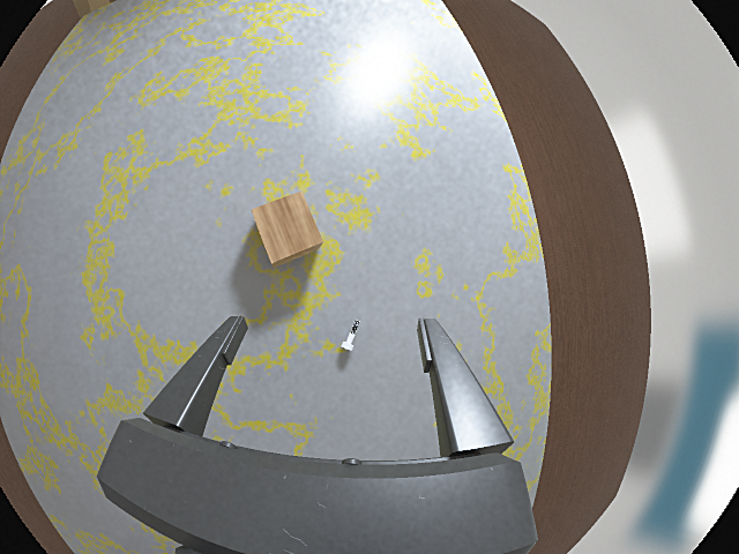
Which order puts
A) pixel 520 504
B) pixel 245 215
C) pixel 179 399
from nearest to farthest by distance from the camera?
pixel 520 504, pixel 179 399, pixel 245 215

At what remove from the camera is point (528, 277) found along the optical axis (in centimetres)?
29.5

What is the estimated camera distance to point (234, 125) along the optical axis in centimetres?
20.2

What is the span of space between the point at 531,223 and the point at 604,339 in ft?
7.24

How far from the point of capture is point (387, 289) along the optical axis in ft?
0.77

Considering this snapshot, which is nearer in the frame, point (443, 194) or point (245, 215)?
point (245, 215)

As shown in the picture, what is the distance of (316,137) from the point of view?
22.6 cm

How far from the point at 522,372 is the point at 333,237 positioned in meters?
0.28

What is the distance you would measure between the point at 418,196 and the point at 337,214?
86 mm

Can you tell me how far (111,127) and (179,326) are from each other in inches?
9.46

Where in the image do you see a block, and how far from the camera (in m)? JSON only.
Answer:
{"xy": [286, 229], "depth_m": 0.185}

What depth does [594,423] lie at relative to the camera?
4.819 feet

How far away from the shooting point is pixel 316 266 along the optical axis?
0.22 metres

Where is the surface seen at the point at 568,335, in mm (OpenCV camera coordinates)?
(1281, 375, 1335)

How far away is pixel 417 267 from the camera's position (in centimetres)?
24.5

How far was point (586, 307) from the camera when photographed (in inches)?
56.60

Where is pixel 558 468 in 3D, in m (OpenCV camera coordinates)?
(1.453, 1.470, 1.279)

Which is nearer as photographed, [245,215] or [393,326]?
[245,215]

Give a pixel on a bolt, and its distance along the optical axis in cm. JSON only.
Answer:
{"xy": [350, 337], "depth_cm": 21.2}
